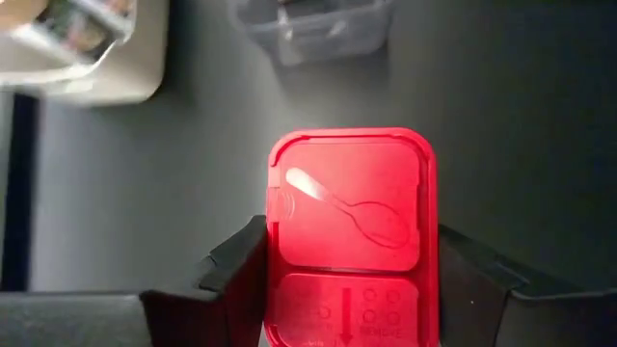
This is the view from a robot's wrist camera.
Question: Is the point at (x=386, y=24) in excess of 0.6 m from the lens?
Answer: No

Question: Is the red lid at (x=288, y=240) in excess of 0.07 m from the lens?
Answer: Yes

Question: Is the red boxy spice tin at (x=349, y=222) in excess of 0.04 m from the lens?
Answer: Yes

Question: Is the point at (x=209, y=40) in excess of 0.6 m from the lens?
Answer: No

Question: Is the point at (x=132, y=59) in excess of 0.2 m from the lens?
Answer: Yes

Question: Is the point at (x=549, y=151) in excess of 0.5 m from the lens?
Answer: No

